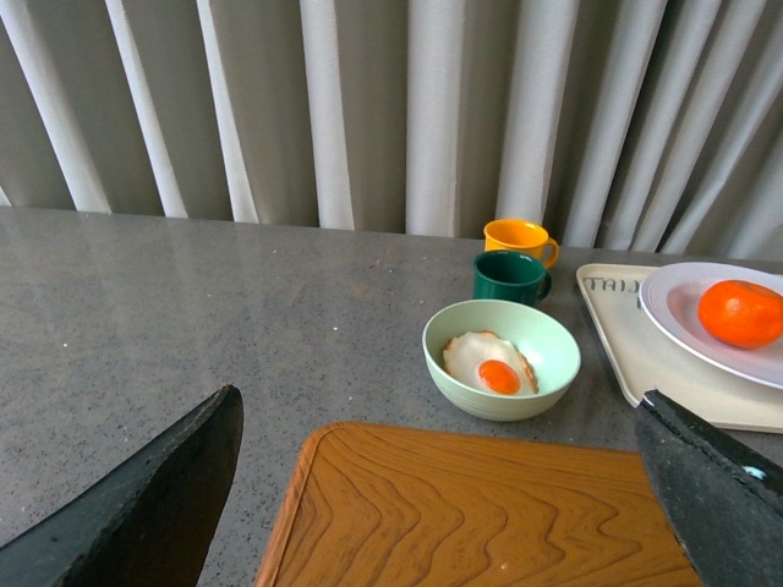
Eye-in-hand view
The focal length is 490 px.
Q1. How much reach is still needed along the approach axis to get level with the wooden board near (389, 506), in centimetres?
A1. It's 13.3 centimetres.

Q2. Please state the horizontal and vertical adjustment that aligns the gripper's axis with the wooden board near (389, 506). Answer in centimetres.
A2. You'd move 0.9 centimetres left and 20.9 centimetres down.

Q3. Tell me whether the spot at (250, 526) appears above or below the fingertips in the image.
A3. The spot at (250, 526) appears below the fingertips in the image.

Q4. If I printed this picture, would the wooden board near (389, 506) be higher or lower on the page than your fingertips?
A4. In the picture, the wooden board near (389, 506) appears lower than the fingertips.

